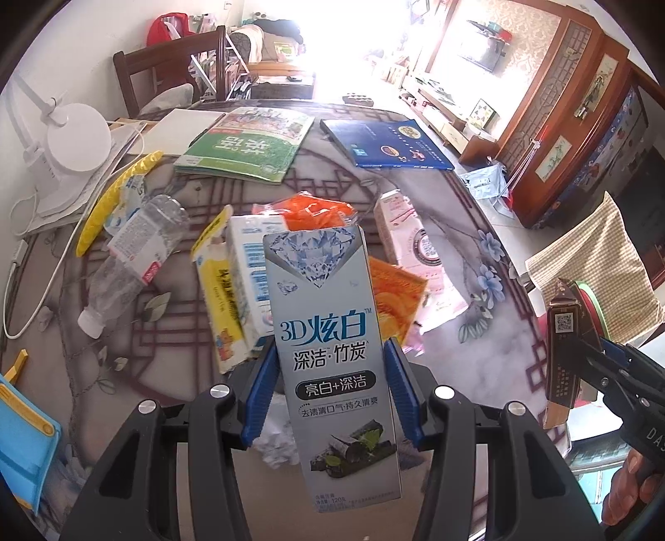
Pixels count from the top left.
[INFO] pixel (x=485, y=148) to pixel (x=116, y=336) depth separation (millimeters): 1808
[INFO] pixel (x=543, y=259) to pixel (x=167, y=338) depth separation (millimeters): 381
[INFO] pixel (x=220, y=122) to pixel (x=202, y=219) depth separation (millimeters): 112
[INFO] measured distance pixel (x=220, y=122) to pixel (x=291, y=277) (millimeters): 472
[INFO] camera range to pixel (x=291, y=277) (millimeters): 115
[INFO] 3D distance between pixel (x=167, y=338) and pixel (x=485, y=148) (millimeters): 2850
